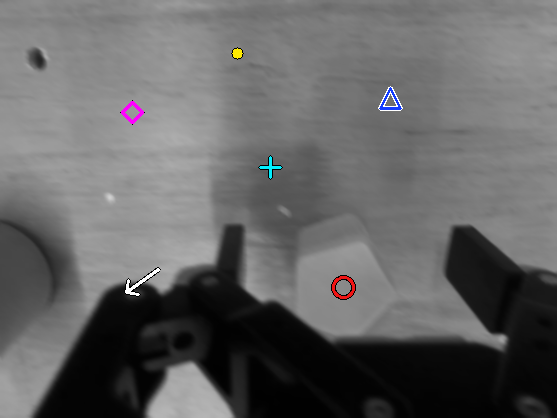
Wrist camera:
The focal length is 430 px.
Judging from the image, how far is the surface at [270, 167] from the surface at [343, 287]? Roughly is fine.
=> 7 cm
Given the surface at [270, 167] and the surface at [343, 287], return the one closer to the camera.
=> The surface at [343, 287]
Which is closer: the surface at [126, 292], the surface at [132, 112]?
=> The surface at [126, 292]
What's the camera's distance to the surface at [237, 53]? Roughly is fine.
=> 17 cm
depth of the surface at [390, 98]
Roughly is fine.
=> 17 cm
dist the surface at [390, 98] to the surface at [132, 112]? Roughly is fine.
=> 11 cm
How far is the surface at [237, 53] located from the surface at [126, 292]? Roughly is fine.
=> 11 cm
